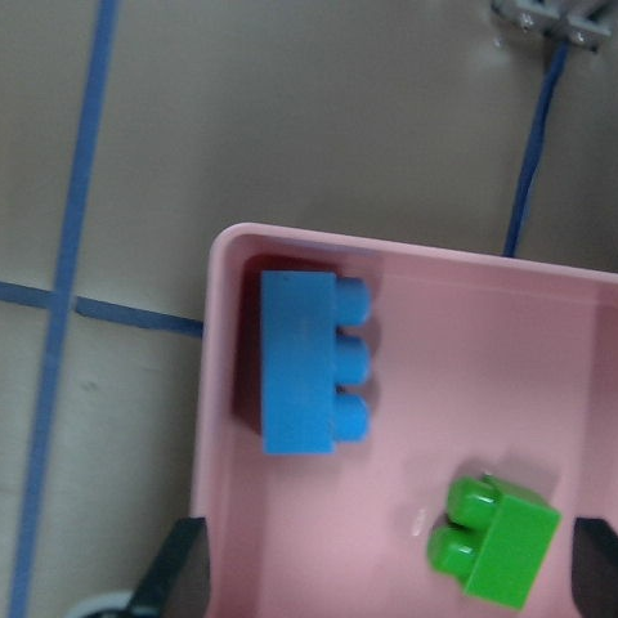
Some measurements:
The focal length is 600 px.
Scanning the gripper left-to-right across the camera view, does it line up with the green block at [495, 541] before or after crossing where it is now?
Answer: After.
If this image were rotated 180 degrees, on which side of the blue block at [309, 359] would the green block at [495, 541] be, right or left?
Answer: Left.
